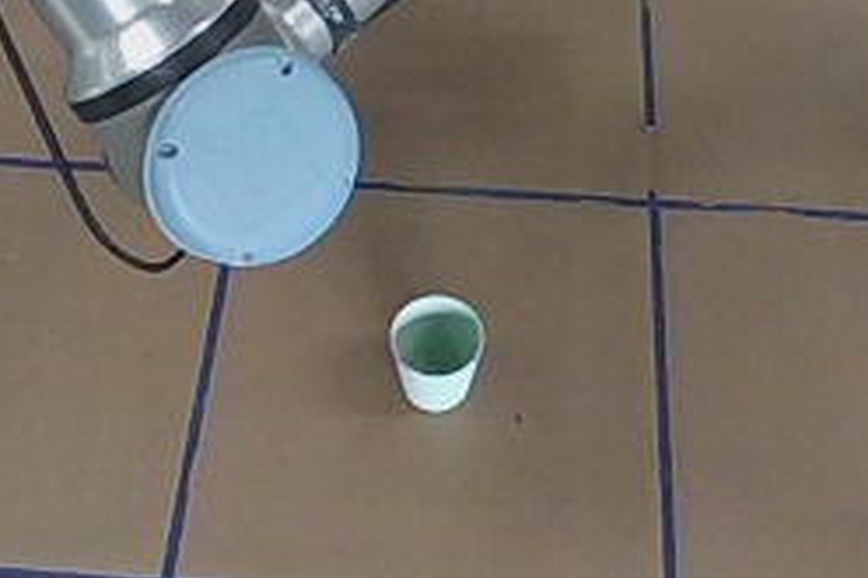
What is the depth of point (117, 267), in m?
1.192
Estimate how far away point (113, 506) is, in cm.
106.0
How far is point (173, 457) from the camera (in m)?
1.087
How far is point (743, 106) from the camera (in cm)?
130.1
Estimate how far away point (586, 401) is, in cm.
111.6
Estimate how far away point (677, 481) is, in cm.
107.2
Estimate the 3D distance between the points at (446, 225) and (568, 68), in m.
0.237
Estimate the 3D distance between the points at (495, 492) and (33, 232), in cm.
49.9
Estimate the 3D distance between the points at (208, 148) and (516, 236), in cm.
60.4
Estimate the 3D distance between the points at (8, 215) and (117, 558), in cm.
36.8
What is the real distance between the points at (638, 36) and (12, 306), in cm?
68.6
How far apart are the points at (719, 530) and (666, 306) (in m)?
0.213
